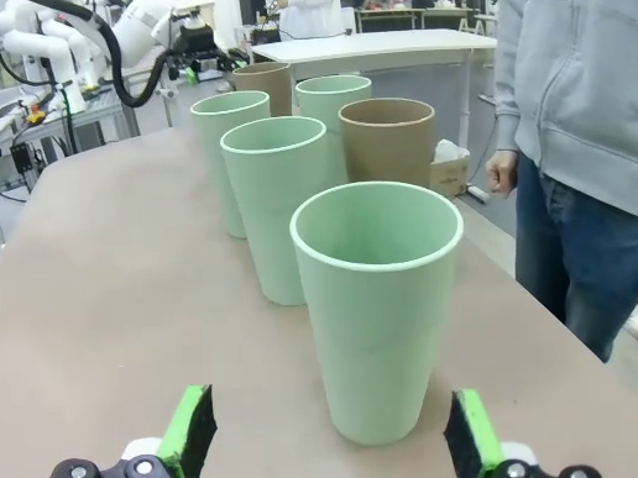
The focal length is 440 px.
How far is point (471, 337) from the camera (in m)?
0.359
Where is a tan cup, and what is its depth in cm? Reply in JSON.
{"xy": [388, 134], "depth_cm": 34.8}
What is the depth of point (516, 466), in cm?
8.4
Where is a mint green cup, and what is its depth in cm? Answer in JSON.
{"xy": [377, 242], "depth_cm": 27.0}
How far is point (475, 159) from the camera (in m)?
2.877
